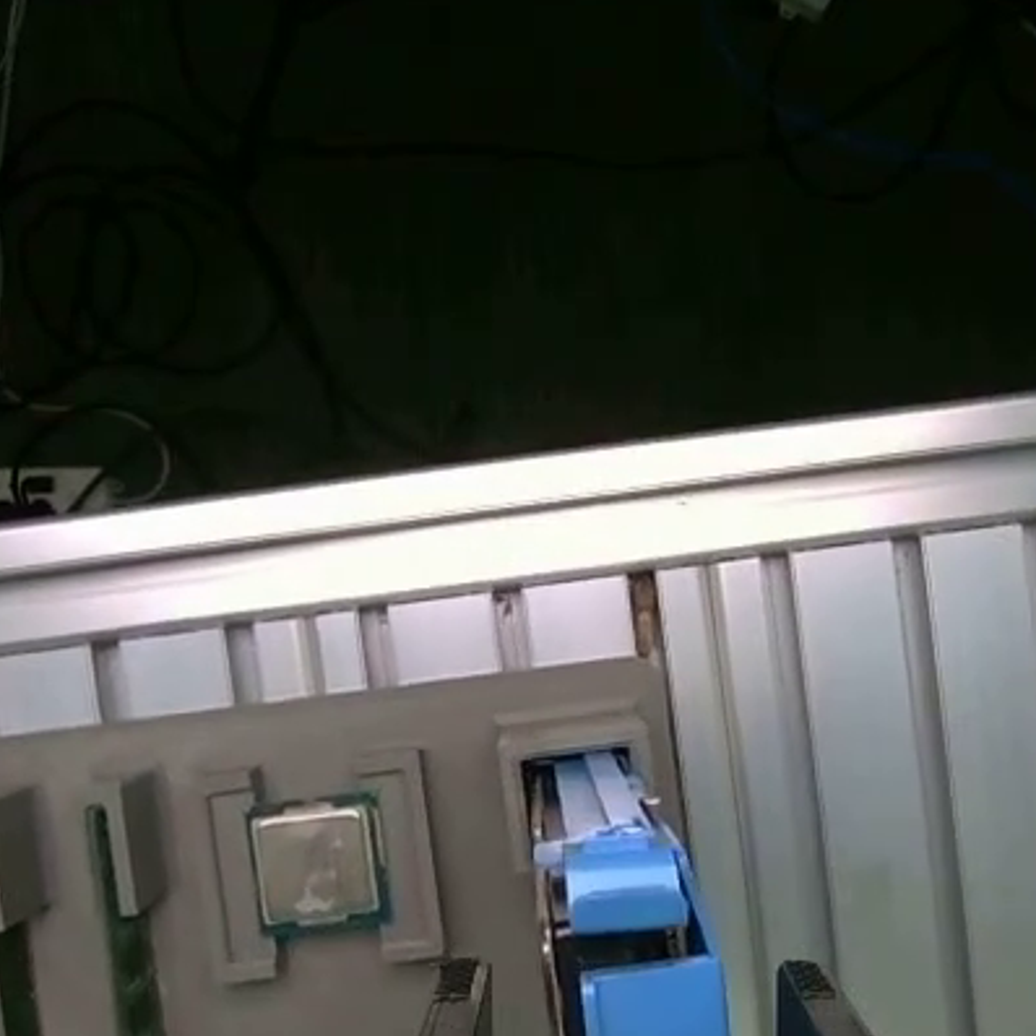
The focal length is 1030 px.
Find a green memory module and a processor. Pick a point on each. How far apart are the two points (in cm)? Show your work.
Green memory module: at (141, 993), depth ≈ 28.0 cm
Processor: at (316, 865), depth ≈ 28.1 cm
Offset in the image plane ≈ 5.9 cm
Depth offset = 28.1 − 28.0 = 0.1 cm
Distance = √(offset in the image plane² + depth offset²) = √(5.9² + 0.1²) = 5.9 cm
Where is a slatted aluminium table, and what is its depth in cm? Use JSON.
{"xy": [993, 745], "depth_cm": 30.5}
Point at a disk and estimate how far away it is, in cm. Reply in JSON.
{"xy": [615, 883], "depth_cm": 14.6}
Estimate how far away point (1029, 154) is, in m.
1.127
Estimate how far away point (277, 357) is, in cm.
109.7
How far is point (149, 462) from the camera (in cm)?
109.5
